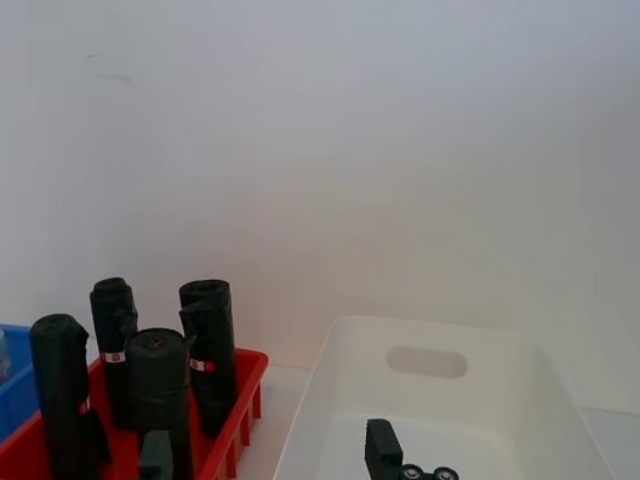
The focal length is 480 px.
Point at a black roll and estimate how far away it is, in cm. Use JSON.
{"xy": [78, 447], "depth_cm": 39.8}
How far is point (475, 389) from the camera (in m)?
0.48
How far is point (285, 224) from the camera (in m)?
0.56
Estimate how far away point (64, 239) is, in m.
0.65
